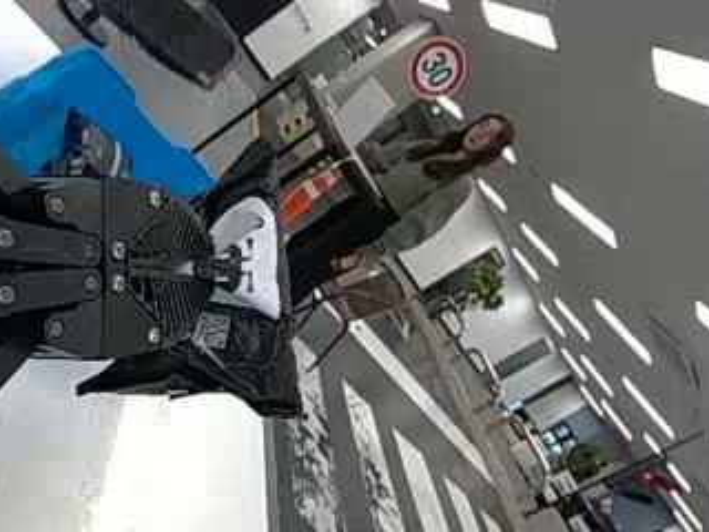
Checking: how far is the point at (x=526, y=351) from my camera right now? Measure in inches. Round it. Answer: 276 in
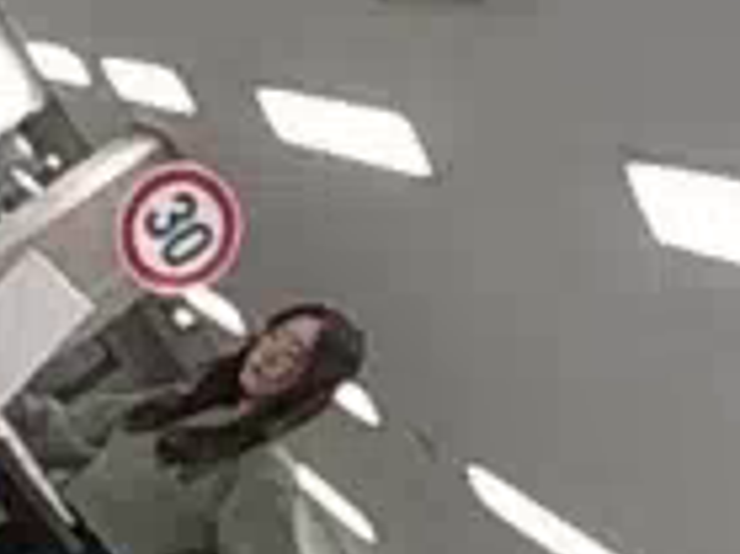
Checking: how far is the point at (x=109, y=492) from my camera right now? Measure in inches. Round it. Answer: 92 in
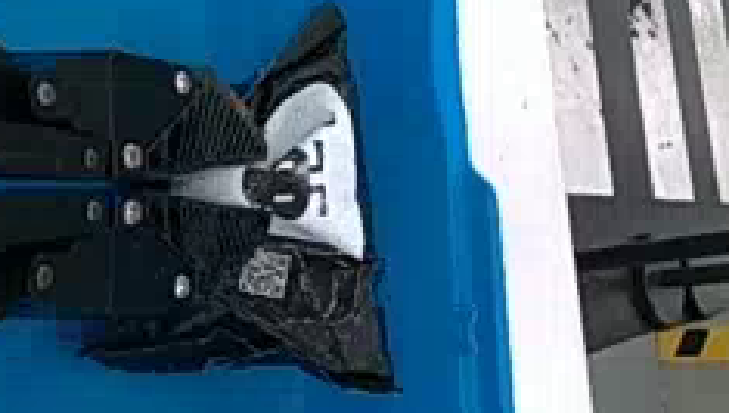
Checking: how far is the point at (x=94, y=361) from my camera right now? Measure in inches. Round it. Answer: 8 in
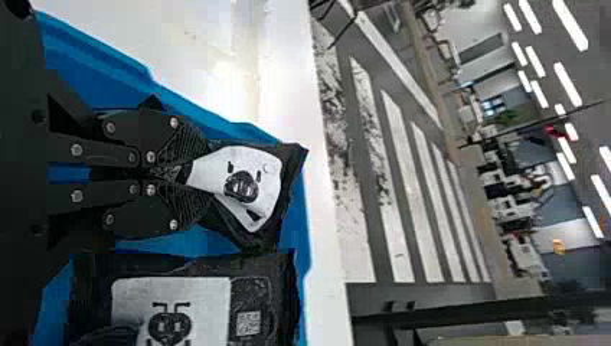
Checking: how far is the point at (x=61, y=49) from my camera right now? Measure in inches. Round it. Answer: 7 in
